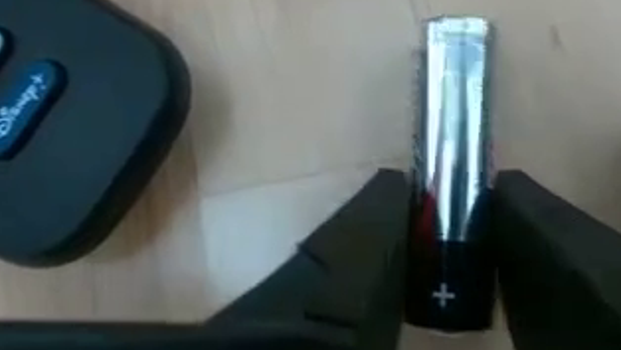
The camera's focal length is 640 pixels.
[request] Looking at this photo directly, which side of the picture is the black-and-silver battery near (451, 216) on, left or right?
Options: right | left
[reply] right
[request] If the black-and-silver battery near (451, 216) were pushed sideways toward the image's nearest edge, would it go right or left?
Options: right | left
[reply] right
